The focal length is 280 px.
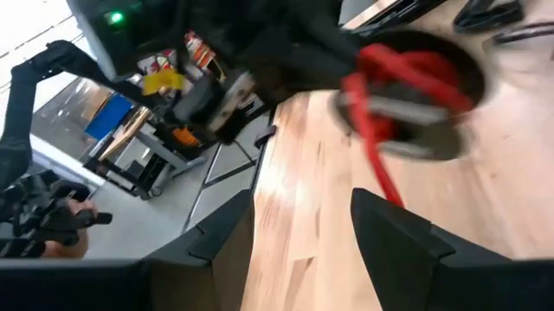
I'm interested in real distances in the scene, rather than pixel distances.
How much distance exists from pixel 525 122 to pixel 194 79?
11.07 inches

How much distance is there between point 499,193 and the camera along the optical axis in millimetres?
222

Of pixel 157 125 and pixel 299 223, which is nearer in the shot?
pixel 299 223

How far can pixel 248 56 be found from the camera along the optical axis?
0.576 ft

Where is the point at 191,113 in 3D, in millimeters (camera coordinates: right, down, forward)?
(-54, -25, 181)

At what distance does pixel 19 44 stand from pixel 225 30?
520.0 centimetres

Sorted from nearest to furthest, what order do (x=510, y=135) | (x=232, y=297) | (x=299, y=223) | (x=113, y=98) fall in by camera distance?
(x=232, y=297)
(x=510, y=135)
(x=299, y=223)
(x=113, y=98)

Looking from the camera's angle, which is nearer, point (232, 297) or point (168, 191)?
point (232, 297)

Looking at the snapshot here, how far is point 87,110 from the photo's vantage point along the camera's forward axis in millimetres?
3067

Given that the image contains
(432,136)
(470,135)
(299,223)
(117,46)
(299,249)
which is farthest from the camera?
(299,223)

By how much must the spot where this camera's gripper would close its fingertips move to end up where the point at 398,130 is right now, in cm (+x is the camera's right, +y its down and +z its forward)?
(4.6, -2.9, 2.0)

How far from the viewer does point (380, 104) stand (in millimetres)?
125

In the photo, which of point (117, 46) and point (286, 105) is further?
point (286, 105)

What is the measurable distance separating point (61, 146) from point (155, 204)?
2.185 metres

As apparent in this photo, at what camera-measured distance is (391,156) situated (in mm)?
322

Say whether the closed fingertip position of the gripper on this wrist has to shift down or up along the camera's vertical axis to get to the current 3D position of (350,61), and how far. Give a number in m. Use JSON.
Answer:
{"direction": "up", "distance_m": 0.073}

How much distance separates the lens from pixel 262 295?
32.6cm

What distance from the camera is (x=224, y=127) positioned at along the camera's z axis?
0.221 meters

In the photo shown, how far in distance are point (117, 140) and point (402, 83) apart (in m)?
3.229

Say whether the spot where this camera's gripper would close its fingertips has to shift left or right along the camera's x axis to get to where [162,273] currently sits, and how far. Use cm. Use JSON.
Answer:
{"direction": "left", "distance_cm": 2.5}

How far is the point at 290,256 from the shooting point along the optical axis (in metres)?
0.334

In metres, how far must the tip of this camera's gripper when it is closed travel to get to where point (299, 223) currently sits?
0.261

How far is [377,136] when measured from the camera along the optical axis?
134 millimetres

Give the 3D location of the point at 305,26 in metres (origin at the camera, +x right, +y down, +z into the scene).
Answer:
(0.019, -0.081, 0.179)

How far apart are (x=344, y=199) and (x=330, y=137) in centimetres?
12.4

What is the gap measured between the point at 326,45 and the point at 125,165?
3.889 metres

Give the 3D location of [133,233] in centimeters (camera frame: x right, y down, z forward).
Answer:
(-161.7, 92.3, 317.2)
